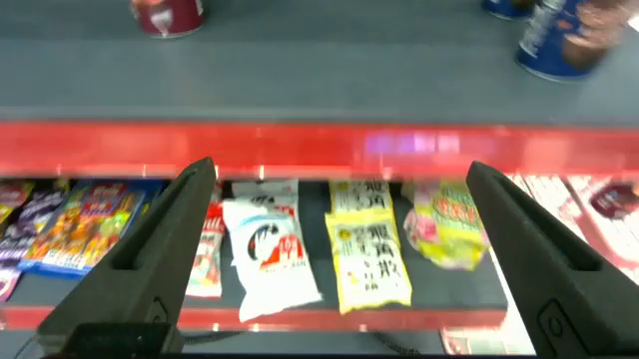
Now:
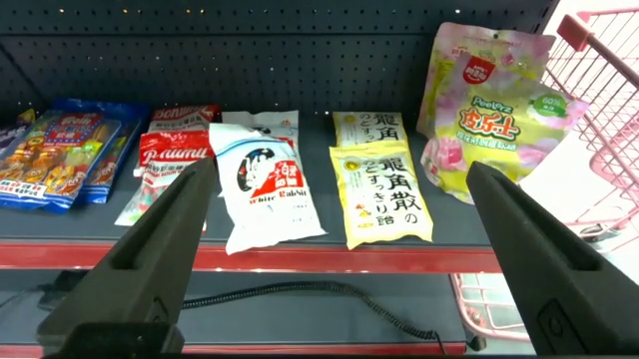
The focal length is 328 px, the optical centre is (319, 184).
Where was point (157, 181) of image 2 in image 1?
hidden
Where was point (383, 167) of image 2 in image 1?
[371, 235]
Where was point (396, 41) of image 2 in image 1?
hidden
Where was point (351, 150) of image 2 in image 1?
[344, 217]
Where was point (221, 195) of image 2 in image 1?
[233, 264]
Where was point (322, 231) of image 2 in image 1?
[319, 298]
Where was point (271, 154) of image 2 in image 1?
[275, 229]
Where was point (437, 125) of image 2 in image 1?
[416, 201]
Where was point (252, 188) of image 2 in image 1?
[260, 259]
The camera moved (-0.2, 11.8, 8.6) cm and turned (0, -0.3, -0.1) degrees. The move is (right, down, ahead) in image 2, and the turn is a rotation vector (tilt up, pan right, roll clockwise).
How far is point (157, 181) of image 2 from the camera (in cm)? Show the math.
In image 1: hidden, so can't triangulate
Estimated depth ~ 46.1 cm
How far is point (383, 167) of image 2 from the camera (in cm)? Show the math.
In image 1: (371, 235)
Lens distortion: small
Without the rotation = (371, 235) rotated by (0, 0.3, 0.1) degrees = (373, 235)
Disparity in y = 235 - 167 = 68 px
Pixels from centre = 235 - 184 = 51 px
Depth = (focal length * move down - pixels from centre * move ahead) / disparity = (328 * 11.8 - 51 * 8.6) / 68 = (3870.4 - 438.6) / 68 = 3431.8 / 68 = 50.5 cm
